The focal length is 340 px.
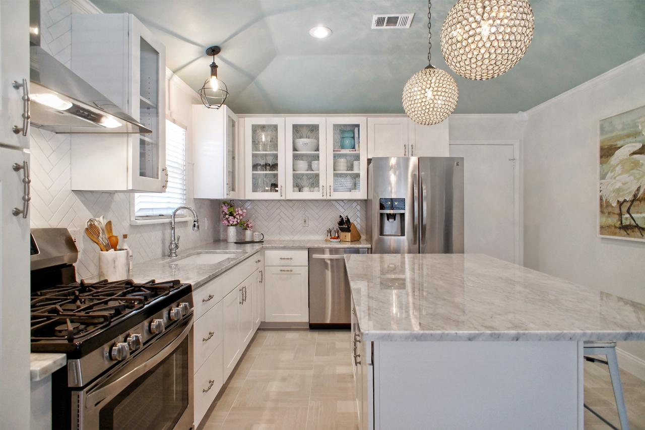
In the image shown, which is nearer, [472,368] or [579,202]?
[472,368]

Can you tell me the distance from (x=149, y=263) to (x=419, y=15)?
2.71 metres

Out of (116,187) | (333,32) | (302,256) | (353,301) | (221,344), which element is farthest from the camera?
(302,256)

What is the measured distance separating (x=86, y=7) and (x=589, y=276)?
4.19 meters

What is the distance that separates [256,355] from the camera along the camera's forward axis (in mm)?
3027

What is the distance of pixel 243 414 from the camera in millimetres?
2168

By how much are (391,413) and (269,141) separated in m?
3.27

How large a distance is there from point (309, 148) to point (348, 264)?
1.99 metres

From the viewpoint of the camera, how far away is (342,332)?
361 cm

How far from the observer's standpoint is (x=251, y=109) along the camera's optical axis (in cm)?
393

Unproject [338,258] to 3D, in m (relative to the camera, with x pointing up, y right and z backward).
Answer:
(-0.45, 0.17, -3.59)

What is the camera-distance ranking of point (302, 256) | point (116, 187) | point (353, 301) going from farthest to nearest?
point (302, 256) → point (116, 187) → point (353, 301)

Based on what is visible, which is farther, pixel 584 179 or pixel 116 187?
pixel 584 179

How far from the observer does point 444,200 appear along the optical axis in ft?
11.3

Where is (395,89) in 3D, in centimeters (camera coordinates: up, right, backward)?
(132, 76, -362)

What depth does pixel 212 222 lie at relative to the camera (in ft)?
13.0

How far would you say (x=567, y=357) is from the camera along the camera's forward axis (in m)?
1.07

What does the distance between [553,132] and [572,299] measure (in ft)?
9.56

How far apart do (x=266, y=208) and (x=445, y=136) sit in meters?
2.22

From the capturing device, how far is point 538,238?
381 centimetres

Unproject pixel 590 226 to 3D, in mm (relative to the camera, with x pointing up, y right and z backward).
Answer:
(-102, 2372, -3045)

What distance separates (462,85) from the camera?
141 inches

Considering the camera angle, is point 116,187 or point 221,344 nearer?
point 116,187
